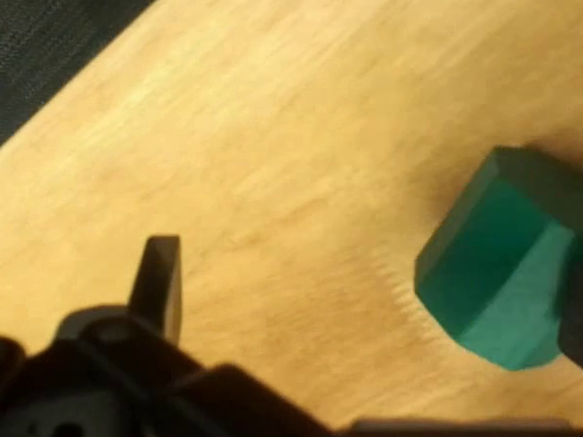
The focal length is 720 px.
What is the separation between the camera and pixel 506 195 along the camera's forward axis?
0.513 ft

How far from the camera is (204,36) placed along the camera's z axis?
0.205 meters

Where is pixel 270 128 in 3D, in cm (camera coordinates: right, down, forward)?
(-0.6, -2.6, 20.9)

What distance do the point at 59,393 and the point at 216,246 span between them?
0.123m

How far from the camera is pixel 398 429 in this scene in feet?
0.327

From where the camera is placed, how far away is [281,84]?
20.2 centimetres

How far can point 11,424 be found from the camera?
0.098 metres

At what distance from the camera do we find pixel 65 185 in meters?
0.245

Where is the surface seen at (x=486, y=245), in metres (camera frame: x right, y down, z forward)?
(0.042, 0.006, 0.160)

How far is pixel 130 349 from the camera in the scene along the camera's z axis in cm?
11.1

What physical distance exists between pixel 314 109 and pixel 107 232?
3.52 inches

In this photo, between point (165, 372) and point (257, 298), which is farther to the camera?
point (257, 298)

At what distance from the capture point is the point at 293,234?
0.219 metres

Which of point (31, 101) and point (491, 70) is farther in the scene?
point (31, 101)

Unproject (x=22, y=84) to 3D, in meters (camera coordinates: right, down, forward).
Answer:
(-0.457, -0.227, 1.181)

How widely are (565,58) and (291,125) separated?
0.239ft

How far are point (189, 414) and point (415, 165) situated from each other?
0.123 m

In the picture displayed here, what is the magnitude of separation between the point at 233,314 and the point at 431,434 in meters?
0.145

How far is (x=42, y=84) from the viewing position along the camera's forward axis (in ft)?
3.826

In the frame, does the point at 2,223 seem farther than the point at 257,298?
Yes

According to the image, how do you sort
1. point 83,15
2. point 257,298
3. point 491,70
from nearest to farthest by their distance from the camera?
point 491,70 < point 257,298 < point 83,15

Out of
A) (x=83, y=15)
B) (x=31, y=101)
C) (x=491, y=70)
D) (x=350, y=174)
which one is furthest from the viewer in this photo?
(x=31, y=101)

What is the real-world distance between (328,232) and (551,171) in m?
0.066
